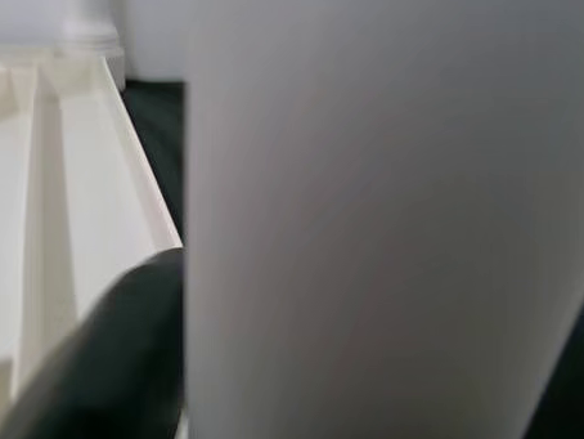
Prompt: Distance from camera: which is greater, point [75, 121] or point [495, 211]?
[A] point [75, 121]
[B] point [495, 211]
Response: A

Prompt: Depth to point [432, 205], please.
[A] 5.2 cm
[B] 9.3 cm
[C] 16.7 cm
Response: A

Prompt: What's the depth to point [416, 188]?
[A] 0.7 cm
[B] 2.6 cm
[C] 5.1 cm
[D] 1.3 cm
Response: C

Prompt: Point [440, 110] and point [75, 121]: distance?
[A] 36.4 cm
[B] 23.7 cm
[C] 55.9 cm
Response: A

